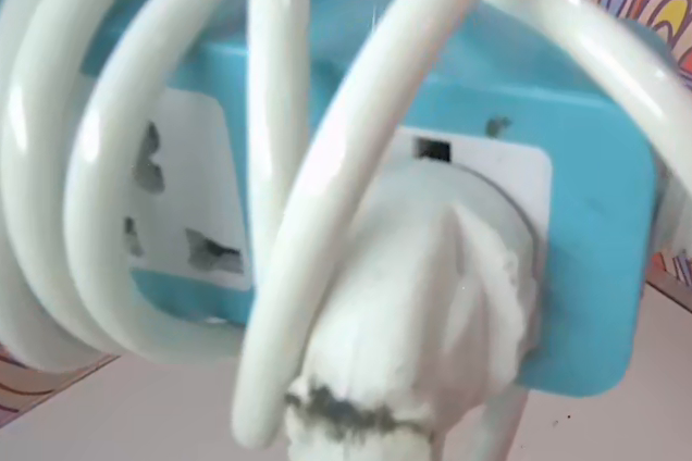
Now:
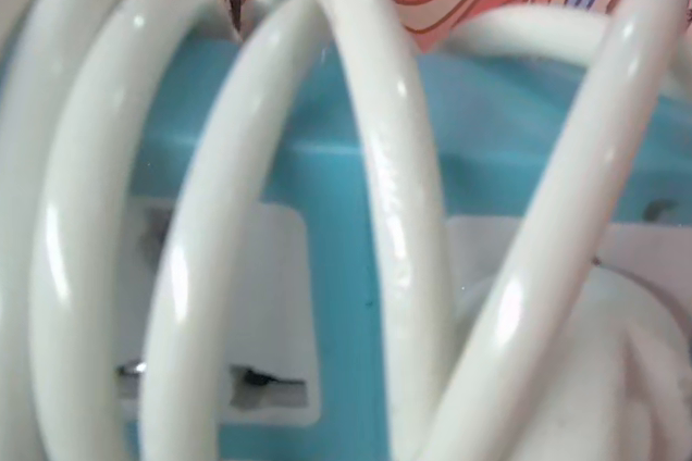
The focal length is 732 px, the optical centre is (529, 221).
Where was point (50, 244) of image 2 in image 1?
moved
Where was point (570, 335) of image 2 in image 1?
moved
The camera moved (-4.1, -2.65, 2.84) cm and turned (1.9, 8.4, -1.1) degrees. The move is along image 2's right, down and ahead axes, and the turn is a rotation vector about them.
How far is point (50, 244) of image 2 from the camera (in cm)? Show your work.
In image 1: it moved, so can't triangulate
Depth by eye ≈ 7.2 cm
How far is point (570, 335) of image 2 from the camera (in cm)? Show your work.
In image 1: it moved, so can't triangulate
Depth by eye ≈ 7.7 cm
